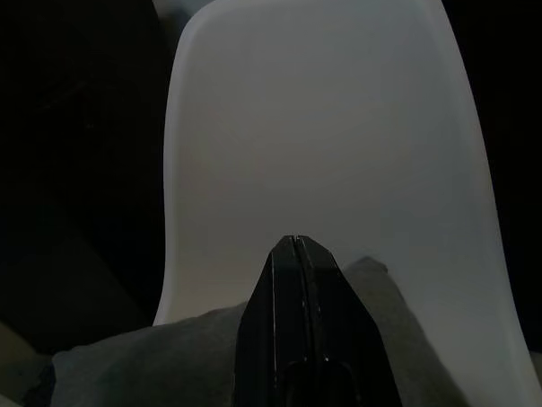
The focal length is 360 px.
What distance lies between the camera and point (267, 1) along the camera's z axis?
0.338m

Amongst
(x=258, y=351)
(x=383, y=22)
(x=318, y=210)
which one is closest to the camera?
(x=258, y=351)

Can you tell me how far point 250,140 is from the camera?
389 mm

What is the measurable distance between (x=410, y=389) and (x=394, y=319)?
0.070 m

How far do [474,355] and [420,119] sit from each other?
22.7 centimetres

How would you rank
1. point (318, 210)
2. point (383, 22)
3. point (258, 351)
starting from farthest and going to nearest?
point (318, 210), point (383, 22), point (258, 351)

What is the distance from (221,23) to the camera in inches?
13.94

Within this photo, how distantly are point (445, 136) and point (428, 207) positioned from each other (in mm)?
73

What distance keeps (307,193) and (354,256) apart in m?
0.092

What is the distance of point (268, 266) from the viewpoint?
0.295ft

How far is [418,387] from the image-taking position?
0.310 metres

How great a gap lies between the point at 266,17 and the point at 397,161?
0.609 ft

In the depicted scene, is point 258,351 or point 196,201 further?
point 196,201

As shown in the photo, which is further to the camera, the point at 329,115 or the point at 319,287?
the point at 329,115

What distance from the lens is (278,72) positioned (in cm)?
35.7

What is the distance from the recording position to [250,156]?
1.301ft

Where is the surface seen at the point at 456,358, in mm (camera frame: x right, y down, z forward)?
(178, 149, 352)

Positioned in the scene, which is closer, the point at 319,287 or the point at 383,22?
the point at 319,287

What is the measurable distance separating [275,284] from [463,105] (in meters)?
0.294

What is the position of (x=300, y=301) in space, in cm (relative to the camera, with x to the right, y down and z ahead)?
(0.6, 2.1, 7.8)

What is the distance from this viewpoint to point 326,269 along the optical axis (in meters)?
0.086

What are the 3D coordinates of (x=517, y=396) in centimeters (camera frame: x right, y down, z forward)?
(21.2, 16.6, 31.9)

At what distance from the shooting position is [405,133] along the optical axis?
0.339 m
